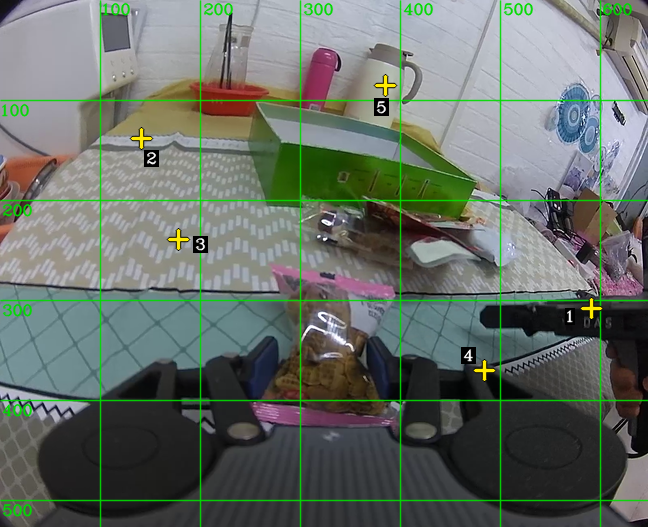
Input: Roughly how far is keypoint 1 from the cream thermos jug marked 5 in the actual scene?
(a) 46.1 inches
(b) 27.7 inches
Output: b
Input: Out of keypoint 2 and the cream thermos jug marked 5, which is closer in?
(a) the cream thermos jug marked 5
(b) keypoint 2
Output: b
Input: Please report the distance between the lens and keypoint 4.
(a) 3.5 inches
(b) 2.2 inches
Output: a
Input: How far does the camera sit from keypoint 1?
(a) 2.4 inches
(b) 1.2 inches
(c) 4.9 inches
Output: c
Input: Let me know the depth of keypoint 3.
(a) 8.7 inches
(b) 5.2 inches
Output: a
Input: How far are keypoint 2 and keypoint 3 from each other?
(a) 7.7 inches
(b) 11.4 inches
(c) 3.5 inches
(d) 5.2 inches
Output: b
